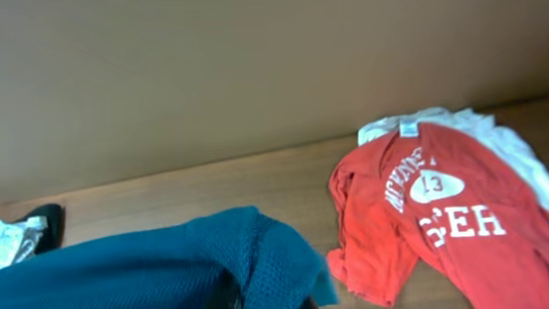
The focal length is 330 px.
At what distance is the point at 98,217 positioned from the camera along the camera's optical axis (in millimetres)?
750

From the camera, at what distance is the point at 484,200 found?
55.6cm

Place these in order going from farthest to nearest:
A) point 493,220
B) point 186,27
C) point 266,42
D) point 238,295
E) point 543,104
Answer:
point 543,104, point 493,220, point 266,42, point 186,27, point 238,295

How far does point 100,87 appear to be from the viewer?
52.5 centimetres

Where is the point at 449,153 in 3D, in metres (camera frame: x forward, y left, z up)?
(0.615, -0.323, 0.002)

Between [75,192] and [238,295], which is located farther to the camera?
[75,192]

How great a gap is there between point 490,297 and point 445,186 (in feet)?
0.595

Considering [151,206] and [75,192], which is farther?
[75,192]

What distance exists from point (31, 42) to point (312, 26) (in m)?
0.397

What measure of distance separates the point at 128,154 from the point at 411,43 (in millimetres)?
581

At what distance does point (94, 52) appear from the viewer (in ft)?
1.534

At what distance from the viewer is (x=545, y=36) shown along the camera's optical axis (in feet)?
1.752

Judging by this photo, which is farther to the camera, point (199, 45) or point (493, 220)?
point (493, 220)

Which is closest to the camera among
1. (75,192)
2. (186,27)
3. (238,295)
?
(238,295)

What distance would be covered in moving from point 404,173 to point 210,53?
410 millimetres

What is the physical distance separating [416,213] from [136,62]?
525mm

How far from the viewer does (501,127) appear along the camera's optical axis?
0.615 metres

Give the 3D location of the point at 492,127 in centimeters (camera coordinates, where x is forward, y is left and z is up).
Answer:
(62.3, -40.8, 5.1)

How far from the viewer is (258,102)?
0.597m

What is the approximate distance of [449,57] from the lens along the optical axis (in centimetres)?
55.1

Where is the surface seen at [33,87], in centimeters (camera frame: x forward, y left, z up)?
(51.0, 38.7, 10.7)

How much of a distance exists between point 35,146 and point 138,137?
0.204 m

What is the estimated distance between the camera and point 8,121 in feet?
1.861
